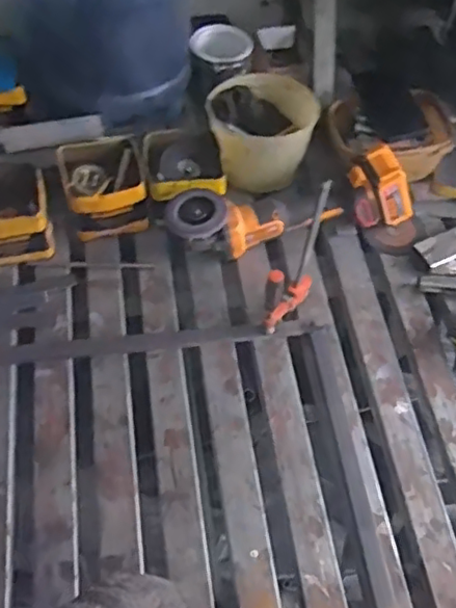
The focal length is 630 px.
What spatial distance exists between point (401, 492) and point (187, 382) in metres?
0.316

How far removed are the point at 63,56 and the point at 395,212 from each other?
1.852 ft

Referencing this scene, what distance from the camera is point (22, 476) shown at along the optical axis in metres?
0.762

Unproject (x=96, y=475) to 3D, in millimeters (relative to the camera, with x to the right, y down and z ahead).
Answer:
(-165, 217, 769)

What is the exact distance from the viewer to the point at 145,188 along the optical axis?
948 millimetres

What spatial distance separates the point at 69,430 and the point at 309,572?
0.351 meters

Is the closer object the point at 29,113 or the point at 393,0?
the point at 29,113

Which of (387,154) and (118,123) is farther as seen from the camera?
(118,123)

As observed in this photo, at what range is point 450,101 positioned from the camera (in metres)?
1.177

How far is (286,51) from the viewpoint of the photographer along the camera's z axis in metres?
1.205

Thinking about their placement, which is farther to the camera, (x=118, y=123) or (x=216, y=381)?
(x=118, y=123)

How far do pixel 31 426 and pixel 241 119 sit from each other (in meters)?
0.578

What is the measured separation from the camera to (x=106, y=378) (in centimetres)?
85.1

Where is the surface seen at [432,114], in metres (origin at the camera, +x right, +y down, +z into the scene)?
(0.334, -0.301, 1.054)

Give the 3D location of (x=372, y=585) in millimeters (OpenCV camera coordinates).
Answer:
(168, 328, 686)

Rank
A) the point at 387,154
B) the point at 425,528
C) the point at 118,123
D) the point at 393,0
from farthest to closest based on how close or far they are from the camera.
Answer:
the point at 393,0, the point at 118,123, the point at 387,154, the point at 425,528

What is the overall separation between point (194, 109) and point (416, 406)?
0.645m

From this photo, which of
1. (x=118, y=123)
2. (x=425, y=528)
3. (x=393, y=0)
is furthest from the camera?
(x=393, y=0)

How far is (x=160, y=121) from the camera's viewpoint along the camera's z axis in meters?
1.112

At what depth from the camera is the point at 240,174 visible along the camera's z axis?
99.8cm

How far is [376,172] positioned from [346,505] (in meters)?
0.486

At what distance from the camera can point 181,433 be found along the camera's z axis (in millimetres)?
804

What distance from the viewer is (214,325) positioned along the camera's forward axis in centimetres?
90.3
